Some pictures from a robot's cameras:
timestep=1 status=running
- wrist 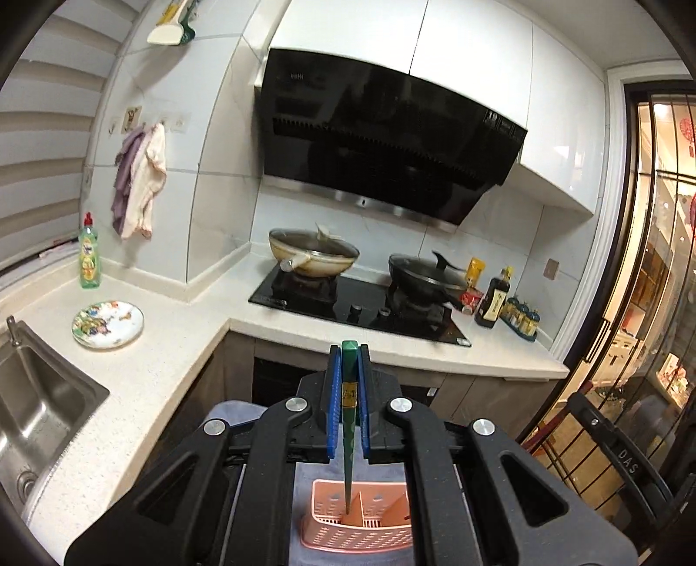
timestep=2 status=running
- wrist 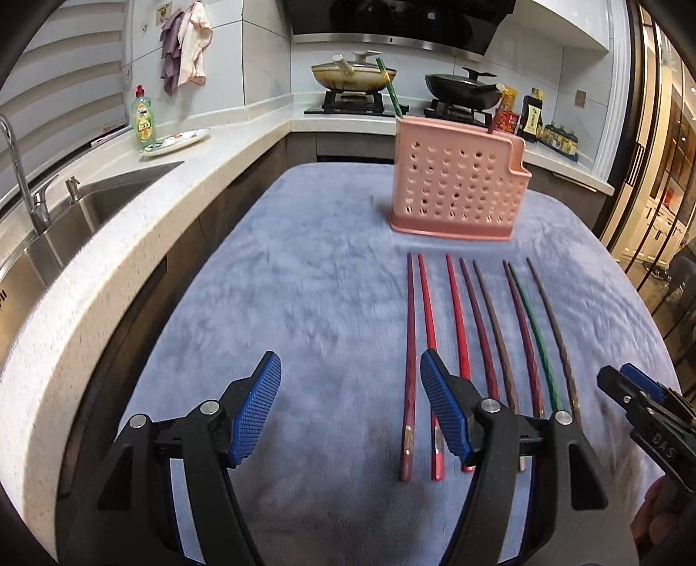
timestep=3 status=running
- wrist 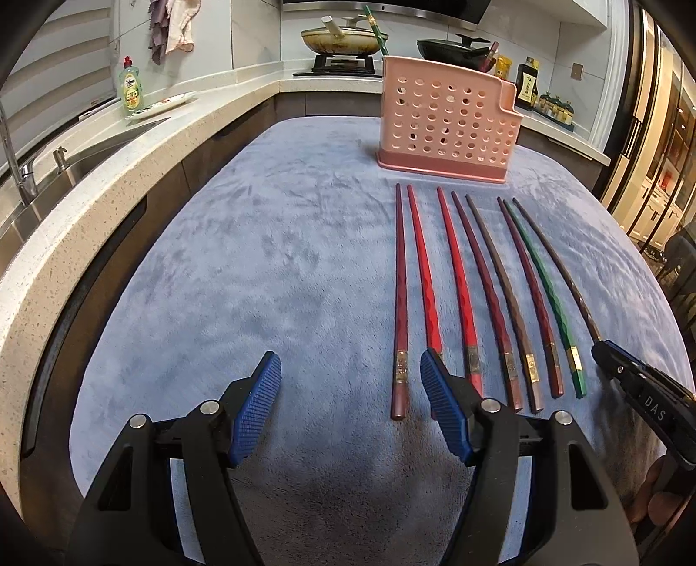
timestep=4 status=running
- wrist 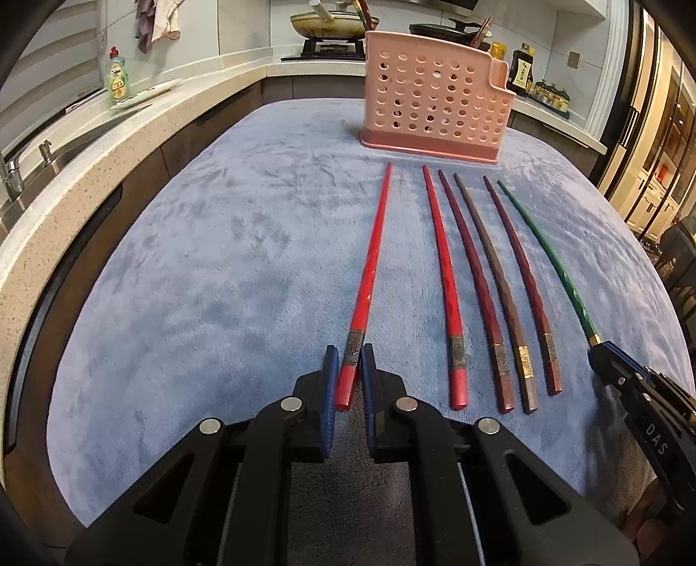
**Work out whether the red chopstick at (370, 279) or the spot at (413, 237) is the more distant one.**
the spot at (413, 237)

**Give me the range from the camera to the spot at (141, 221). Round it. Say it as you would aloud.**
twenty centimetres

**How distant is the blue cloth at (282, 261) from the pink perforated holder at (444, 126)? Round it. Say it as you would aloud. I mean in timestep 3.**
twenty-four centimetres

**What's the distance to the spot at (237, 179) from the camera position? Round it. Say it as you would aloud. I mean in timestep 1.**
eighty-two centimetres

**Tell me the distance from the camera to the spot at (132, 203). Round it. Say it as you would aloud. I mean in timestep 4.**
twenty-three centimetres

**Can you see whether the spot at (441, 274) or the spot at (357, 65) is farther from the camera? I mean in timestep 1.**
the spot at (441, 274)

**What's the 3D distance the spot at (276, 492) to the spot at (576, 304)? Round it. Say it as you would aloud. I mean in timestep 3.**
twenty-six centimetres

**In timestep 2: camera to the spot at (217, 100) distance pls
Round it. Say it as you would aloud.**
sixty-two centimetres

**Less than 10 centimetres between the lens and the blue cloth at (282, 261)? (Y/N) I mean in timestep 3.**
N

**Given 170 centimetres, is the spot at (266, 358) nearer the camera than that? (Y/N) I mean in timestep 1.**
Y

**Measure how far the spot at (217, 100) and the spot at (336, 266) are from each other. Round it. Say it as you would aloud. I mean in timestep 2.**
seventy-five centimetres

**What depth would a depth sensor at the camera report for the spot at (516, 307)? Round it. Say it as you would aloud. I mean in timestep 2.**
twenty-five centimetres

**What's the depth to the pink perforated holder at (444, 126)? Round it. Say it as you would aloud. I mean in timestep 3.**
twenty-six centimetres

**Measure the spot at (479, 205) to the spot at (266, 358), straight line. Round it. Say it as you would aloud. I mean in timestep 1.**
one hundred fifteen centimetres

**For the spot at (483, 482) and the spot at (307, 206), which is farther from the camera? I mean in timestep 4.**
the spot at (307, 206)

